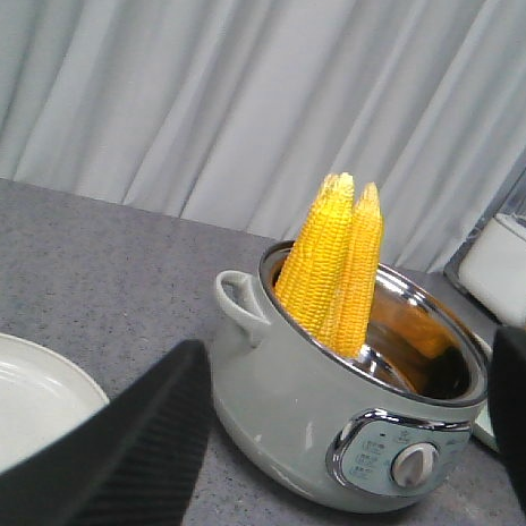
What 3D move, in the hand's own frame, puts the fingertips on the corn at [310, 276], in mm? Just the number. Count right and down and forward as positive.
-26, 135, 321

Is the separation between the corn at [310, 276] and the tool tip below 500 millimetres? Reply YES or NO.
YES

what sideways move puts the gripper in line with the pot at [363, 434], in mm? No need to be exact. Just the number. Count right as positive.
15

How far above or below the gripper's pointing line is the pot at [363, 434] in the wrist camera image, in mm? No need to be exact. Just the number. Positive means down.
215

